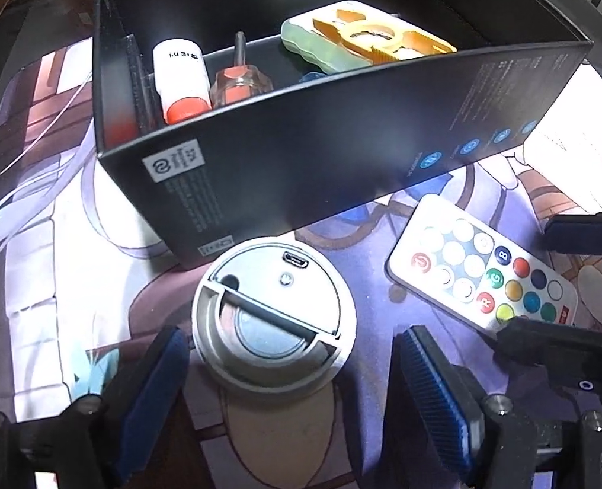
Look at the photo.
Question: How far from the camera would you say the open box seen at (327, 172) is? I need it in cm. Not visible? Then just say 'none'.
Answer: 10.9 cm, roughly.

Question: Relative to the camera, is point (165, 182) nearer than the remote control? (Y/N)
Not visible? Then just say 'none'.
Answer: Y

Question: Work out which of point (374, 350) and the small bottle is closer to the camera. Not visible? Then just say 'none'.
Answer: The nearer one is point (374, 350).

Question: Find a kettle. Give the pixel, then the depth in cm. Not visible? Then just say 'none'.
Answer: none

